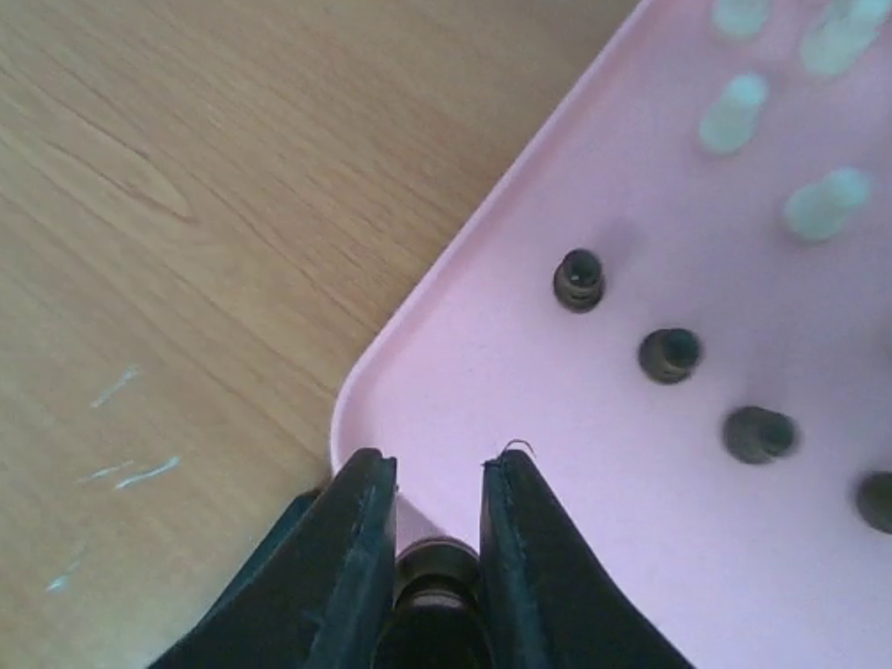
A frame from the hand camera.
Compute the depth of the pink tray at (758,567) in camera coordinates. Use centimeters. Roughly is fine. 18 centimeters.
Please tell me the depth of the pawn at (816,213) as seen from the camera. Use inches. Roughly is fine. 7 inches.
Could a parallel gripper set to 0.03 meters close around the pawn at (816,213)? Yes.
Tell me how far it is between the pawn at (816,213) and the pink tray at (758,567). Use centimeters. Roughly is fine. 10 centimeters.
